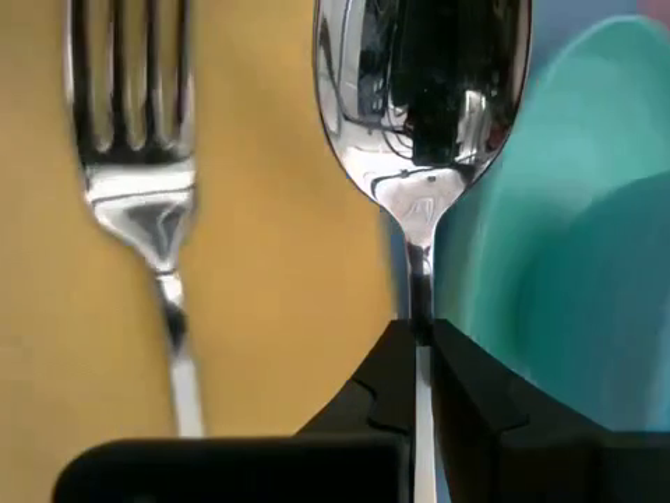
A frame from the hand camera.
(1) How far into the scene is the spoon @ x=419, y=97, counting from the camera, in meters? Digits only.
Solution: 0.096
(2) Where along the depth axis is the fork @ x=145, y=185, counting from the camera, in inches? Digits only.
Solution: 4.8
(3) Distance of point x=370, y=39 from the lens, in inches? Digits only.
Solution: 3.6
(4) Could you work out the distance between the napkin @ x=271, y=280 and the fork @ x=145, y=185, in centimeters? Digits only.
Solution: 4.7
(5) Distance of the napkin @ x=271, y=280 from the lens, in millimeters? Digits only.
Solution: 148
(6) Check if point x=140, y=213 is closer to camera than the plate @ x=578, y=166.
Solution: yes
